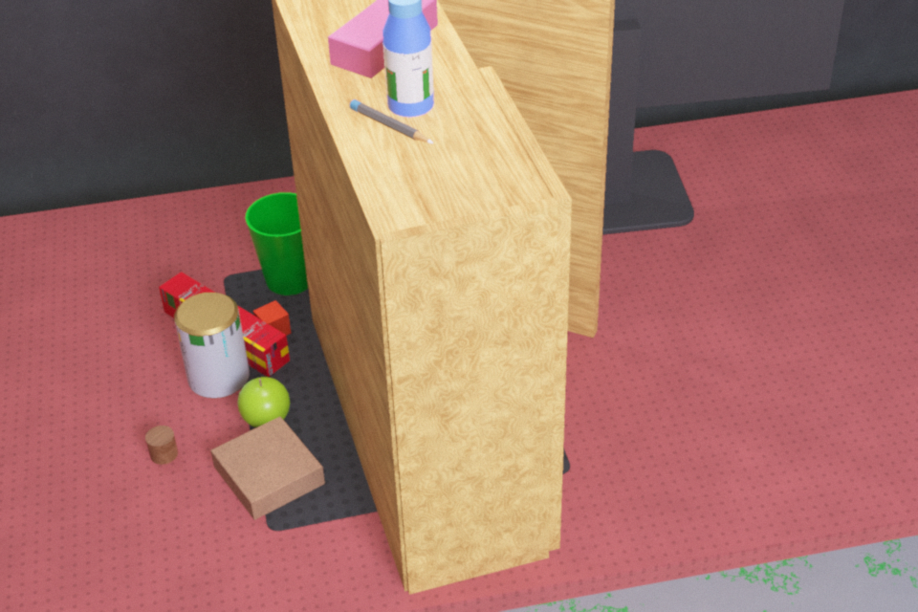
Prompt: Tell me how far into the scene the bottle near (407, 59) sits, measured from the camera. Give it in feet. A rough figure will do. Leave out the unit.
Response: 4

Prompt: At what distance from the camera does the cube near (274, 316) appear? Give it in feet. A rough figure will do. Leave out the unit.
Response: 6

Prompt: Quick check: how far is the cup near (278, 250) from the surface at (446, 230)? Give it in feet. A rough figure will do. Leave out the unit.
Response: 2

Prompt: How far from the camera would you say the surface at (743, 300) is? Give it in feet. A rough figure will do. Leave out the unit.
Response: 6

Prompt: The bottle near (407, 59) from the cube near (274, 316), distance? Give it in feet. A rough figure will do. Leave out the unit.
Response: 2

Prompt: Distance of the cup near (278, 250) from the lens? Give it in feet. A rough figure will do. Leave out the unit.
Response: 6

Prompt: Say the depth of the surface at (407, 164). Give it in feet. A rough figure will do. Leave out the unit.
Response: 4

